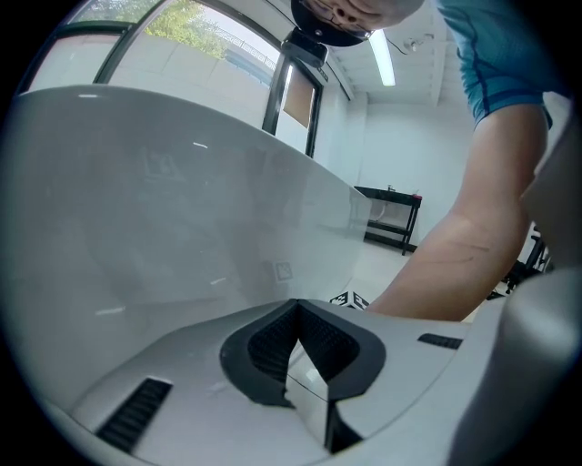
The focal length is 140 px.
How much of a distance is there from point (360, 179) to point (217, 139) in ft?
8.732

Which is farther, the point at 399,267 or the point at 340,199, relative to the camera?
the point at 399,267

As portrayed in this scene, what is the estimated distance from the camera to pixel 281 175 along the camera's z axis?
17.6 cm

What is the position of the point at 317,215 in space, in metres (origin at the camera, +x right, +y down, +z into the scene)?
(0.052, -0.036, 0.280)

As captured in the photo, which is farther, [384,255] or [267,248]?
[384,255]

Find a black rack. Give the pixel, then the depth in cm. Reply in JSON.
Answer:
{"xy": [390, 196], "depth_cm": 163.3}

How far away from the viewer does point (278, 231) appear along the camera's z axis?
0.659ft

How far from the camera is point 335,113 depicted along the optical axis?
5.574 ft

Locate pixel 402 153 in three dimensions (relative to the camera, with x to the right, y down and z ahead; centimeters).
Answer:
(183.1, -132.2, 173.6)

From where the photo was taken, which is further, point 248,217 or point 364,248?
point 364,248

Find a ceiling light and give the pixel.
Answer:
(382, 59)

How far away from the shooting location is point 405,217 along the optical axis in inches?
73.39

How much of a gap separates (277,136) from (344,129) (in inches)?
54.60

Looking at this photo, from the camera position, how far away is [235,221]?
5.66 inches

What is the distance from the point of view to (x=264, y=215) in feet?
0.564

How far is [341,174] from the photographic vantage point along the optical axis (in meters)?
2.315

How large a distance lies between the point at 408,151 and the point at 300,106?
1.866m

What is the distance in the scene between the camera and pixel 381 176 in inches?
79.78

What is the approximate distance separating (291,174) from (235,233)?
0.114 metres
